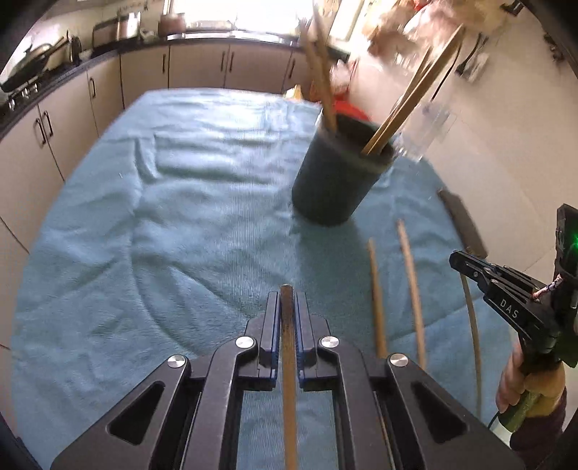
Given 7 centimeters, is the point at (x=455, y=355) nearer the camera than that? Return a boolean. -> false
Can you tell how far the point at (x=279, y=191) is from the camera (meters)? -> 0.250 meters
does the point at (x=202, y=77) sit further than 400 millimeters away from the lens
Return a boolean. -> true
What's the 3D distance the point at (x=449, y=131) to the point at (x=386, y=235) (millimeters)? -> 534 millimeters
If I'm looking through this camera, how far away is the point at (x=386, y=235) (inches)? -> 10.1 inches
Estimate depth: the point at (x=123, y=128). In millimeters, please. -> 255 millimeters
